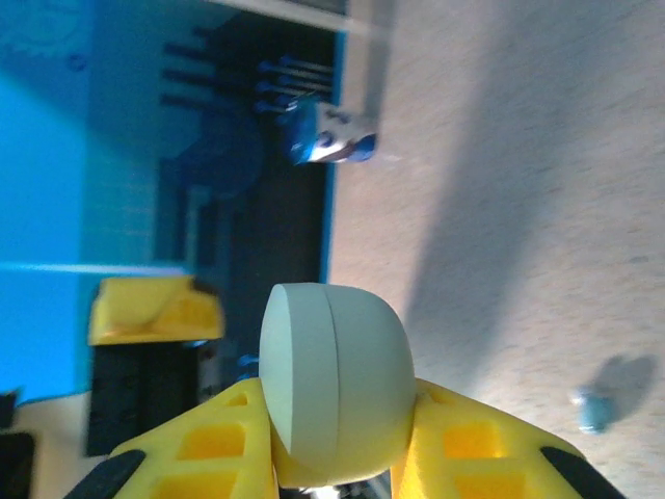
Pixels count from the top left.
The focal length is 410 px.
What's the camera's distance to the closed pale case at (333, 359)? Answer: 7.1 cm
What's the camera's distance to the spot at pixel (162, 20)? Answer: 68.4 cm
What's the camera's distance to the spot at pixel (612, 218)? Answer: 23.6 cm
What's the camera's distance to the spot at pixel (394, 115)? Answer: 51.2 cm
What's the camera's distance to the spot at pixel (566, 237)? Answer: 26.5 cm
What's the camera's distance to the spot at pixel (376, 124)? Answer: 56.2 cm
